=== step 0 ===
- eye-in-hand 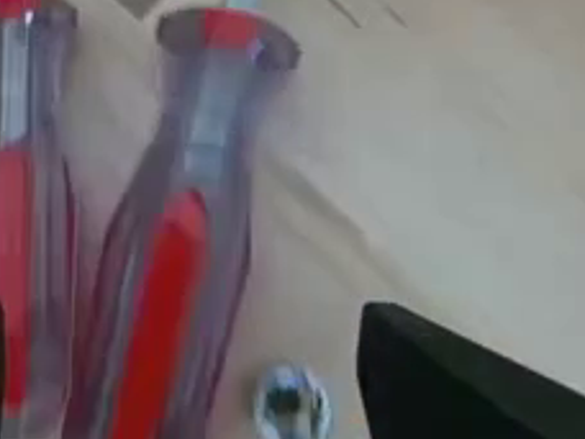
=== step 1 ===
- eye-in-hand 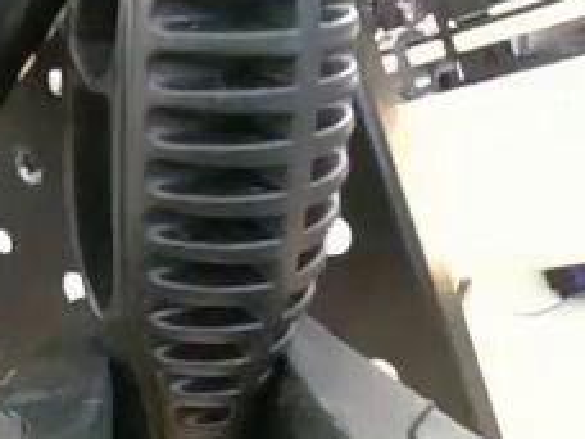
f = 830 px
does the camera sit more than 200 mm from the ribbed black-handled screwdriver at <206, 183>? no
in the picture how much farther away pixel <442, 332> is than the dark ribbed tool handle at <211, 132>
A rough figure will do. around 67 mm
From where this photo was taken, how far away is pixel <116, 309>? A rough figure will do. around 81 mm
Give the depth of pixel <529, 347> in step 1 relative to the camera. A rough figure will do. around 2241 mm
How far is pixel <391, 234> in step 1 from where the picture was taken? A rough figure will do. around 135 mm
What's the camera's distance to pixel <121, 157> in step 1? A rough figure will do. around 74 mm
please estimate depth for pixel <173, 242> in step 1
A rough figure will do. around 75 mm
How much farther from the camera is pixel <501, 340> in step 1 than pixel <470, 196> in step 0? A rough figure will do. 2102 mm
